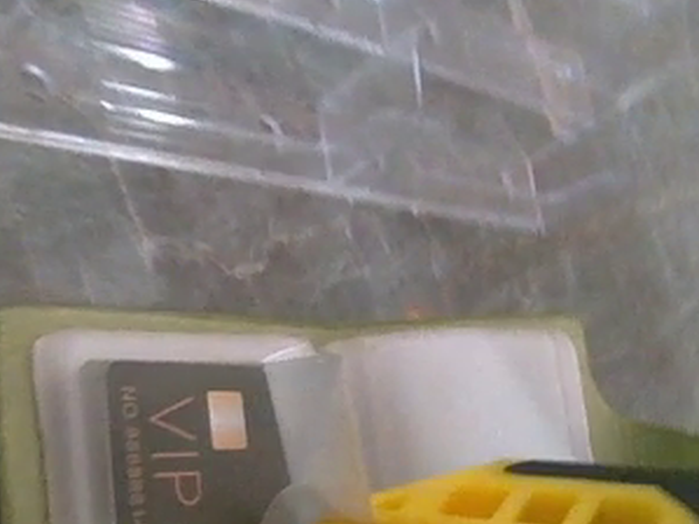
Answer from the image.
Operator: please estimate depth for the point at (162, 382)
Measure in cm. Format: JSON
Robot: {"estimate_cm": 17}
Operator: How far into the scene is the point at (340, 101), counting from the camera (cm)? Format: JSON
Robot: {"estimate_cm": 24}
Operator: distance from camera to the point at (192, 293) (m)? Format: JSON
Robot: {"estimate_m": 0.19}
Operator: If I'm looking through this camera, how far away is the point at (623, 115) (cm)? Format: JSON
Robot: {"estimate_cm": 37}
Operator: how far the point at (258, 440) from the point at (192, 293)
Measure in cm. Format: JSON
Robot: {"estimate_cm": 3}
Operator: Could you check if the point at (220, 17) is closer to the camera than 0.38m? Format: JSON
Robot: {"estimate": true}
